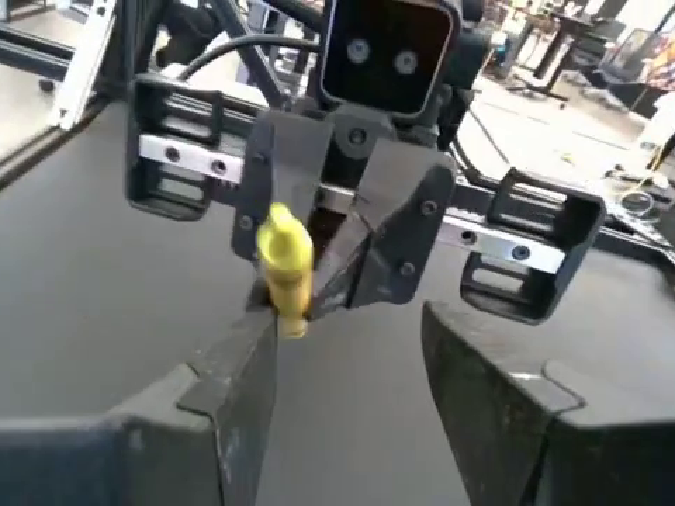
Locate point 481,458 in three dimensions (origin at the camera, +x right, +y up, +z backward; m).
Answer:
(0.025, -0.036, -0.081)

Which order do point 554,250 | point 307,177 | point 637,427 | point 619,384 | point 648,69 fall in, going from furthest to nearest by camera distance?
point 648,69 > point 619,384 > point 554,250 > point 307,177 > point 637,427

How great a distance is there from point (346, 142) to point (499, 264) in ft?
0.260

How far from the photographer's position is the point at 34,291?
0.272 meters

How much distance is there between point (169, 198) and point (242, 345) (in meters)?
0.135

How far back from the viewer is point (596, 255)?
0.596 m

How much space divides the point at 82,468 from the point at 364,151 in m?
0.157

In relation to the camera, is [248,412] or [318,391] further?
[318,391]

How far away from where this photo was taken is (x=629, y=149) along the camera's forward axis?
424.7cm

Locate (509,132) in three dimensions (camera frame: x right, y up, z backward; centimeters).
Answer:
(140.3, 98.9, -387.3)

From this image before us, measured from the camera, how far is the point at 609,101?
4.615m

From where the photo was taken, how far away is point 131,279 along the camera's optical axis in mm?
308

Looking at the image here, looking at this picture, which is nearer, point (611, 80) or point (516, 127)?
point (516, 127)

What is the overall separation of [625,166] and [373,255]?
4310 millimetres

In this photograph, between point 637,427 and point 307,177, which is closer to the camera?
point 637,427

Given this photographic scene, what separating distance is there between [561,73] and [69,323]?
5.416 metres

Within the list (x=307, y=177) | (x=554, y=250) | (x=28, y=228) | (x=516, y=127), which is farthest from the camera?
(x=516, y=127)

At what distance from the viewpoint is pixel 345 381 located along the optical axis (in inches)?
11.80

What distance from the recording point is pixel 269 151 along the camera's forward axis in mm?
162

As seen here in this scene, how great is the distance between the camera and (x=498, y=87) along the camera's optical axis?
4.775m

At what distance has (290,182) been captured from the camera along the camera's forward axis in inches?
5.90

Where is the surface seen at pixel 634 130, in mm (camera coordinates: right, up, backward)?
(2792, 1163, -4528)
